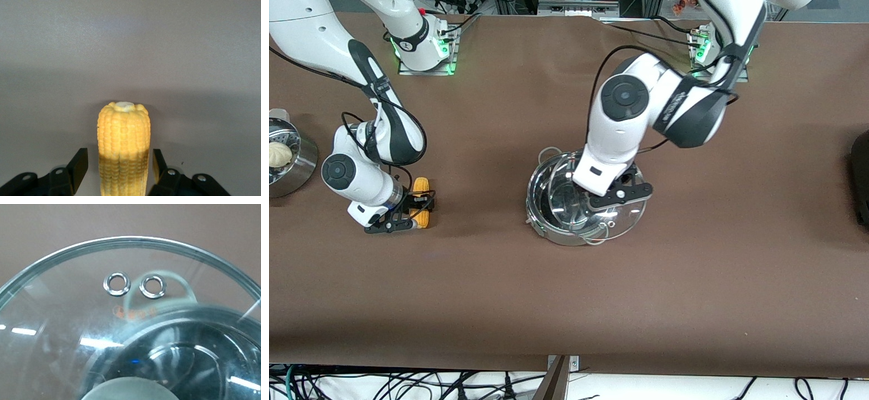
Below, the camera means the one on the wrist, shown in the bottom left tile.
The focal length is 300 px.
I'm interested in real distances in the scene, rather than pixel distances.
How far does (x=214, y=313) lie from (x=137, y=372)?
0.06 m

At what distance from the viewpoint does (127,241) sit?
7.27 inches

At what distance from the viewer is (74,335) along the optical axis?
197 mm

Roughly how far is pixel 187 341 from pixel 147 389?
5.0cm

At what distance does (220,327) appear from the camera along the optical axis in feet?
0.61

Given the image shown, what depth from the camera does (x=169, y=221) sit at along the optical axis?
1.328 ft

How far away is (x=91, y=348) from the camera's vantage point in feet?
0.64

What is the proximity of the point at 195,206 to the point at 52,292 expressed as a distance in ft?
0.92

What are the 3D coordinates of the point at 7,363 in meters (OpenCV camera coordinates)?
(-0.080, 0.040, 0.194)

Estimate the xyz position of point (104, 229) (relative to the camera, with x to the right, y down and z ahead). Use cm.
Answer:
(-3.4, -9.8, 40.7)

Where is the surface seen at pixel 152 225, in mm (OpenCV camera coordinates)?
(31, -103, 405)

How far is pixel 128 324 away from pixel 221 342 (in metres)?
0.06

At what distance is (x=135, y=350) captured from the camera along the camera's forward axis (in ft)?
0.62

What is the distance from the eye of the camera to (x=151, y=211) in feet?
1.33

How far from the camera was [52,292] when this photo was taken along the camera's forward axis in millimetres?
193

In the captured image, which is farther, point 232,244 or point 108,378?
point 232,244

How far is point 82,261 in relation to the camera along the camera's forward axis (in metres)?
0.19

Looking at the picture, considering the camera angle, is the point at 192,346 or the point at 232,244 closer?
the point at 192,346

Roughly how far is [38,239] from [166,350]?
0.29m

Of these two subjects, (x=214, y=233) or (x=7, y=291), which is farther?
(x=214, y=233)

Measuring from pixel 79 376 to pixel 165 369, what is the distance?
5.7 centimetres
